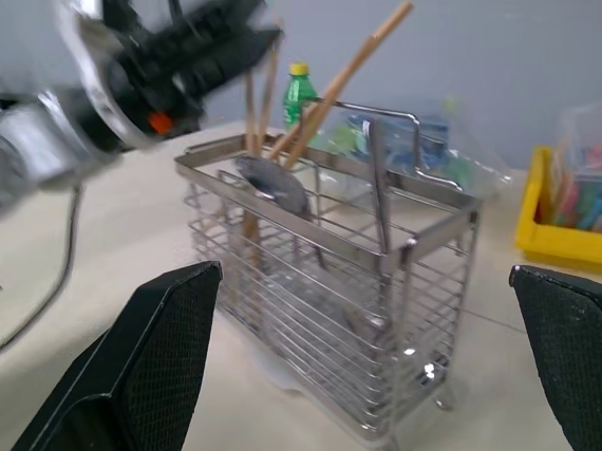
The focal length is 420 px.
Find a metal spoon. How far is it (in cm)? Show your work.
Pixel: (271, 181)
Endpoints: (237, 160), (310, 204)
Span in pixels = √((310 − 237)² + (204 − 160)²) = 85 px
Real span ≈ 4.6 cm
Depth = focal length × real span ÷ span in pixels = 420 × 4.6 ÷ 85 = 22.7 cm
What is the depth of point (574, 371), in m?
0.077
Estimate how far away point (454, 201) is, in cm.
22.0
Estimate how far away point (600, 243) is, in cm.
39.2
